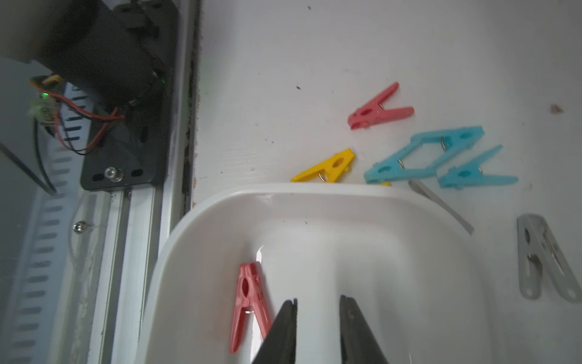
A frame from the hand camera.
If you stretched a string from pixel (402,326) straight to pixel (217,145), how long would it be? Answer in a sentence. The segment joining pixel (402,326) and pixel (217,145) has a length of 0.201 m.
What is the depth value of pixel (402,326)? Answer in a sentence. From the look of it, pixel (402,326) is 0.141 m from the camera.
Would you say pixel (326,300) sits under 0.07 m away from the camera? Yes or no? No.
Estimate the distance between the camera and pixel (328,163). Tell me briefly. Pixel (328,163) appears at a camera distance of 0.168 m.
